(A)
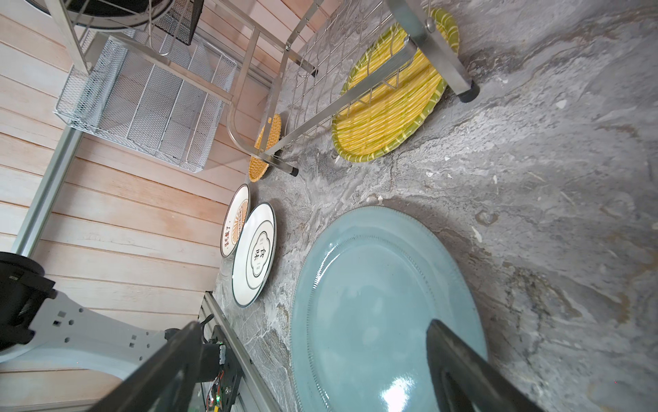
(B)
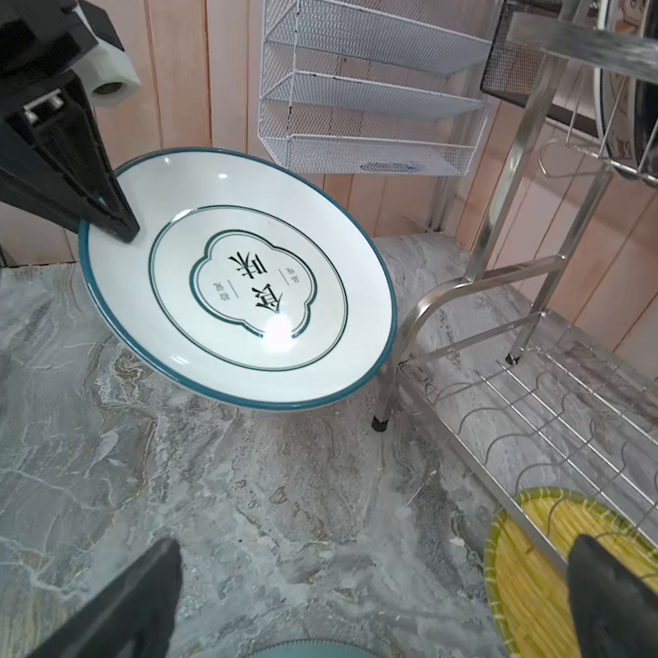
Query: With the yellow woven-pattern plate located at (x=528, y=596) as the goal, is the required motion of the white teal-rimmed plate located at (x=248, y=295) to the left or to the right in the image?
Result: Right.
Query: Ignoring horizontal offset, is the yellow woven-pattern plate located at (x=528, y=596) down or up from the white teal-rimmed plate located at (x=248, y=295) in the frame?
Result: Down.
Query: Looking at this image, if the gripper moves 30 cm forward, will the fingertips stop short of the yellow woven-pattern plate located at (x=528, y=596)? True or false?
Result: False.
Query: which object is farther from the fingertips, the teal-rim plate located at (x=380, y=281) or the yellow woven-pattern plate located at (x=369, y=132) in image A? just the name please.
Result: The yellow woven-pattern plate.
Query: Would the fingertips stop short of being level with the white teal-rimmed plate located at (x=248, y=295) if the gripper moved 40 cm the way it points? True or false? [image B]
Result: False.
